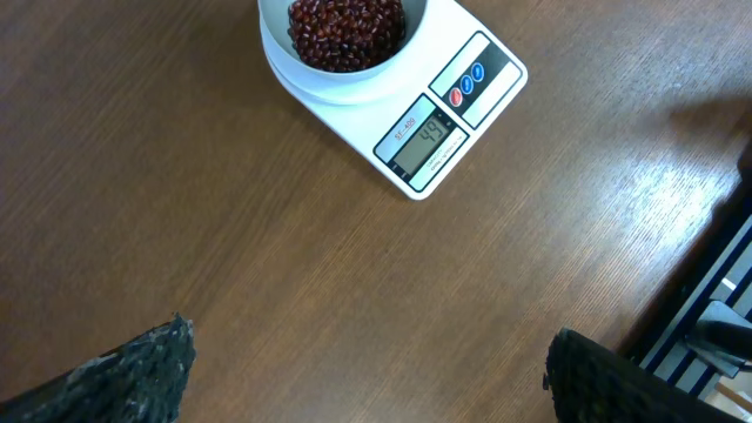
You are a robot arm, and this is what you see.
axial distance tip to the scale at (394, 118) (centimetres) ... 25.7
the scale at (394, 118) horizontal side vs hand ... right
